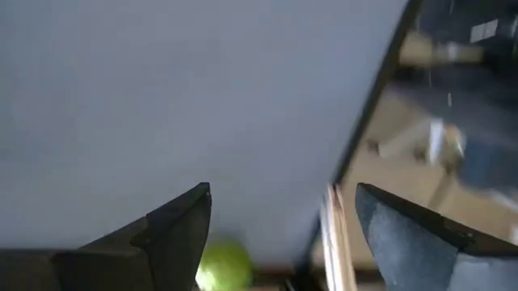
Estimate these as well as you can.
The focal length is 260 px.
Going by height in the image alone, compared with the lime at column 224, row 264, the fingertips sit higher.
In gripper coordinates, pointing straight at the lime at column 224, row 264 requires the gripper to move down.
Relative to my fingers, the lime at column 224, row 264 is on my left.
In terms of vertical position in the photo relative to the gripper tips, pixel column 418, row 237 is further down.
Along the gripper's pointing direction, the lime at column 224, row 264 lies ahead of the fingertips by 9.5 cm.
